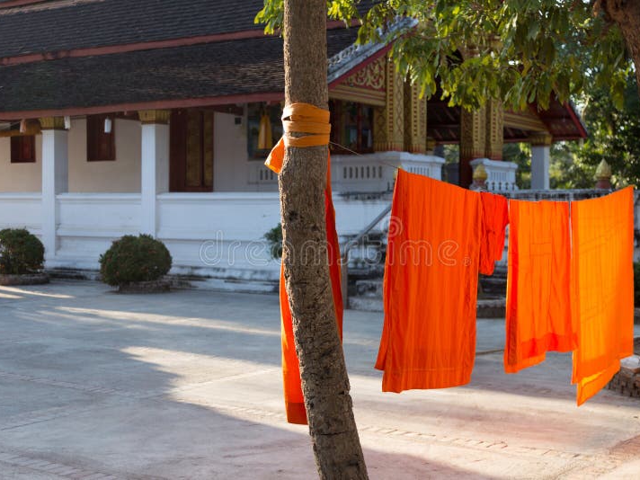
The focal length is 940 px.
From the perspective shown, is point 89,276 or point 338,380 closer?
point 338,380

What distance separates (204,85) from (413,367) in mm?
12478

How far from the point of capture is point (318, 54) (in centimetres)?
432

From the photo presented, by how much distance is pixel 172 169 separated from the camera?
22.1 meters

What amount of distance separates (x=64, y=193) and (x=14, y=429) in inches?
545

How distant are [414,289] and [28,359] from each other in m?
5.55

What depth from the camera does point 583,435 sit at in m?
6.91

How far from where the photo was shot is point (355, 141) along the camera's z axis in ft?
65.1

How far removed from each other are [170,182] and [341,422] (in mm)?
18361

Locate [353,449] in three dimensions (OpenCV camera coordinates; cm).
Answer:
(15, 95, 422)

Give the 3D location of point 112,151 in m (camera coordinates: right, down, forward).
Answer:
(-5.14, -2.20, 23.31)

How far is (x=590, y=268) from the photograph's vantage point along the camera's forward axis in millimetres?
7707

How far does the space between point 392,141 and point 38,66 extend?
9.73 meters

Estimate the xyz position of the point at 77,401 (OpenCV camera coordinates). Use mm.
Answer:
(-2061, 1373, 8000)

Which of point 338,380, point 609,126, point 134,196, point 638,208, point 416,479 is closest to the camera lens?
point 338,380

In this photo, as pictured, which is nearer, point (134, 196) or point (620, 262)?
point (620, 262)

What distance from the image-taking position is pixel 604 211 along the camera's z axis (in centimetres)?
798

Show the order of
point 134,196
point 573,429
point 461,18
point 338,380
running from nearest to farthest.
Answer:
point 338,380 → point 573,429 → point 461,18 → point 134,196

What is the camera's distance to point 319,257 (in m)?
4.28

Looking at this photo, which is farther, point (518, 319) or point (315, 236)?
point (518, 319)

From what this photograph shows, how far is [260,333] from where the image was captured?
12.2 metres

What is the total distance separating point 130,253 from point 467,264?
11093 millimetres

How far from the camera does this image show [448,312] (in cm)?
635
